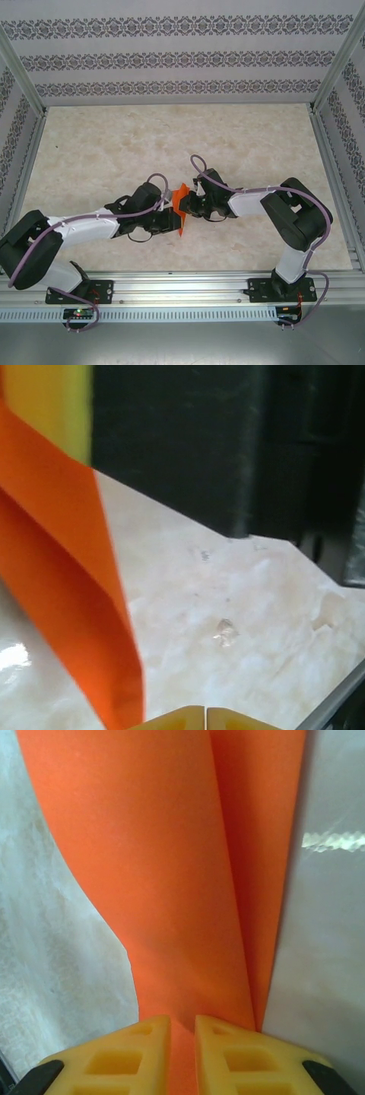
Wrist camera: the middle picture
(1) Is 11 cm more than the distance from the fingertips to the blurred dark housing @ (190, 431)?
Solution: yes
